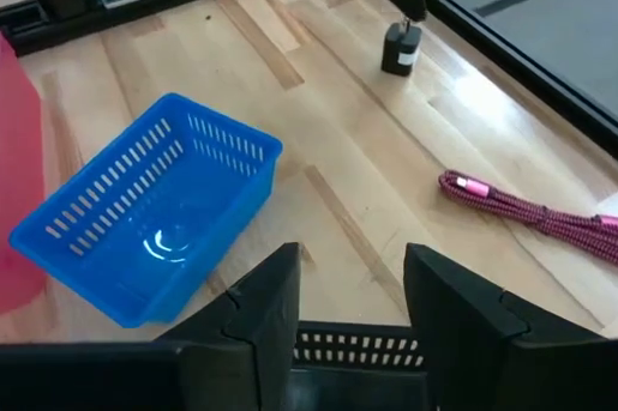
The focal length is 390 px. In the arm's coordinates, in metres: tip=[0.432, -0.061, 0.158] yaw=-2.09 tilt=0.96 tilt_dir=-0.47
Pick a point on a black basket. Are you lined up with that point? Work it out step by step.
Black basket: at (360, 362)
Spot straight below the gripper: (358, 370)
Error right in the picture ≈ 0.002 m
Error up in the picture ≈ 0.004 m
Picture right, in the arm's axes = (cos(yaw), sin(yaw)) = (cos(-2.09), sin(-2.09)) = (-0.496, -0.868)
Picture up, in the arm's axes = (-sin(yaw), cos(yaw)) = (0.868, -0.496)
Move = error right * picture right + error up * picture up = 0.002 * (-0.496, -0.868) + 0.004 * (0.868, -0.496) = (0.002, -0.004) m
New position = tip + move = (0.432, -0.061) + (0.002, -0.004) = (0.434, -0.065) m
Distance to move = sqrt(0.002^2 + (-0.004)^2) = 0.004 m
Lined up (within 0.02 m)? 0.004 < 0.02, so yes
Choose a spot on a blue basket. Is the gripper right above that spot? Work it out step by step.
Blue basket: at (130, 235)
Spot straight below the gripper: (358, 370)
Error right in the picture ≈ -0.172 m
Error up in the picture ≈ 0.100 m
Picture right, in the arm's axes = (cos(yaw), sin(yaw)) = (cos(-2.09), sin(-2.09)) = (-0.496, -0.868)
Picture up, in the arm's axes = (-sin(yaw), cos(yaw)) = (0.868, -0.496)
Move = error right * picture right + error up * picture up = -0.172 * (-0.496, -0.868) + 0.100 * (0.868, -0.496) = (0.172, 0.100) m
New position = tip + move = (0.432, -0.061) + (0.172, 0.100) = (0.604, 0.039) m
Distance to move = sqrt(0.172^2 + 0.100^2) = 0.199 m
Lined up (within 0.02 m)? 0.199 >= 0.02, so no
